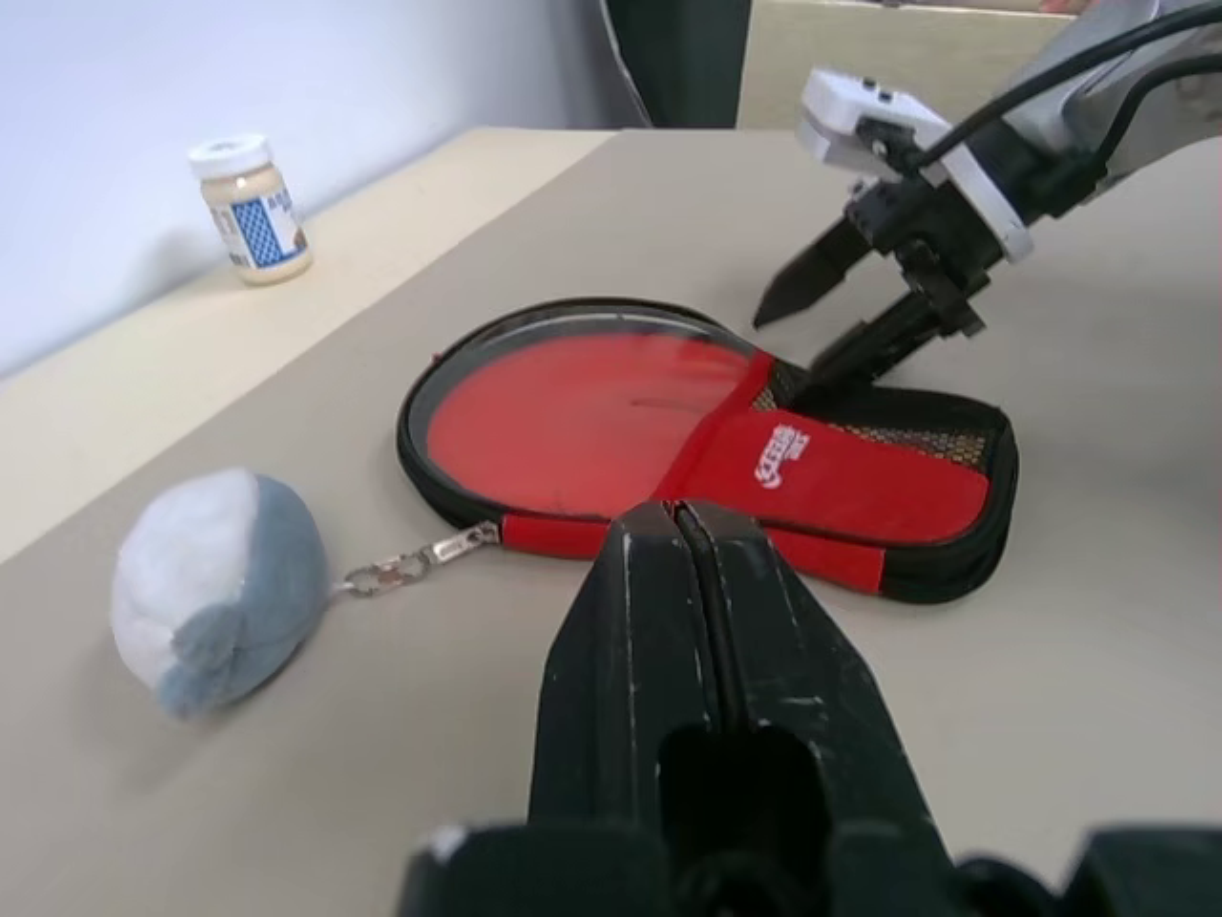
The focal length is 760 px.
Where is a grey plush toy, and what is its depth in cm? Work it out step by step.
Position in the image: (222, 583)
Edge pixels: (132, 669), (300, 500)
Apparent size = √((300 - 132)² + (669 - 500)²) = 238 px
Real size ≈ 8.2 cm
Depth = focal length × real size / apparent size = 760 × 8.2 / 238 = 26.2 cm
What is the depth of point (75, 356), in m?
0.57
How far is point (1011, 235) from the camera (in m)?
0.29
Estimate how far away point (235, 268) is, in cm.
63.5
